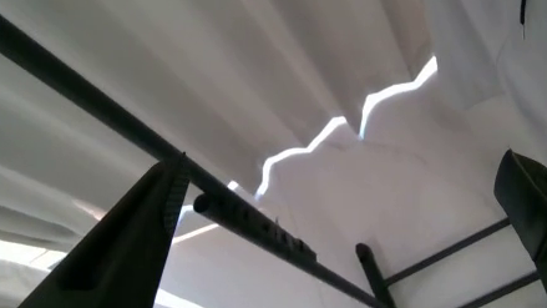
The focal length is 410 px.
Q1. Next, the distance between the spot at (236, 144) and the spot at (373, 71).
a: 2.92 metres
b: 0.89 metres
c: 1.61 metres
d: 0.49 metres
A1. d

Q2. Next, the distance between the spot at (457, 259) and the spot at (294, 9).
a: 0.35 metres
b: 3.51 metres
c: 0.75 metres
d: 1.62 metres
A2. c

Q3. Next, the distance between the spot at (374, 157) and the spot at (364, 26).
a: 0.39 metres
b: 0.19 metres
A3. a

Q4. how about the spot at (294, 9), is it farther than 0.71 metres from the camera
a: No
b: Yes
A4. b

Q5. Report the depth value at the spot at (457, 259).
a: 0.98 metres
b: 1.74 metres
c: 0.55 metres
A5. a

